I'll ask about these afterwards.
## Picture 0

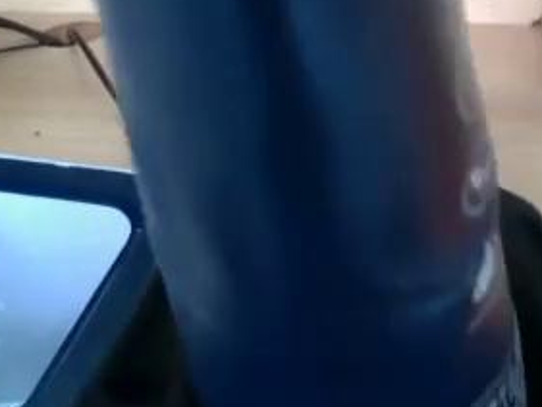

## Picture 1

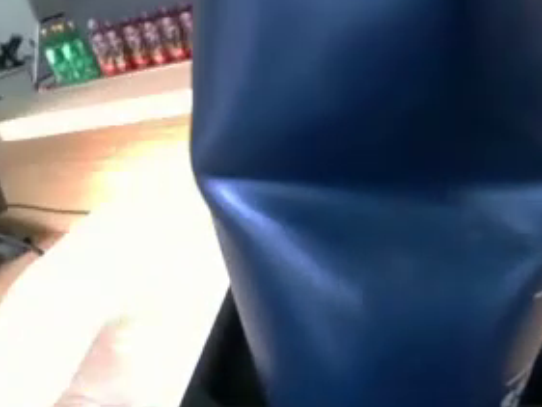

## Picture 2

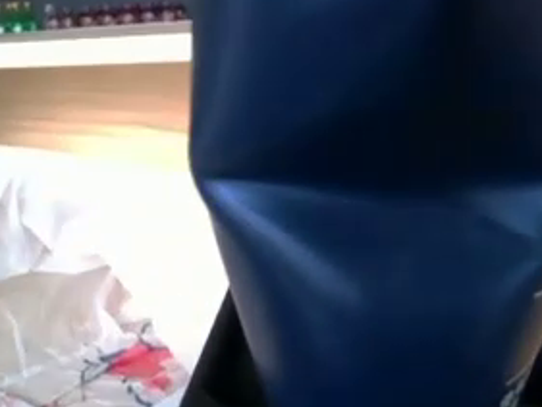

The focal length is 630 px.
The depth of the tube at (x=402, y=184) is 4.8 cm.
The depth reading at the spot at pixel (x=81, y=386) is 36.8 cm.
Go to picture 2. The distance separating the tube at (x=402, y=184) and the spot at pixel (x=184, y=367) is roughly 34.0 cm.
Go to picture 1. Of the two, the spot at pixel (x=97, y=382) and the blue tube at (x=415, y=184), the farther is the spot at pixel (x=97, y=382).
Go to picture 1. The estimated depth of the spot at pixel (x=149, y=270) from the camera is 50.7 cm.
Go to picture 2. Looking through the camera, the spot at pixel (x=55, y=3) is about 236.6 cm away.
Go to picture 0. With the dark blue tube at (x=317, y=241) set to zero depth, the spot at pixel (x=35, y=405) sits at 7.0 cm.
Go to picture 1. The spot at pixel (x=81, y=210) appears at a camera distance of 81.1 cm.
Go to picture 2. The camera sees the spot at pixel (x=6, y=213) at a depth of 42.9 cm.
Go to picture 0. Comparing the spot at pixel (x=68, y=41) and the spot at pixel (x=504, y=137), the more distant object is the spot at pixel (x=68, y=41).
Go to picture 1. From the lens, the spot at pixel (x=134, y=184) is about 74.8 cm away.
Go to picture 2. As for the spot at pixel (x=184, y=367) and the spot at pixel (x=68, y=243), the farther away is the spot at pixel (x=68, y=243).
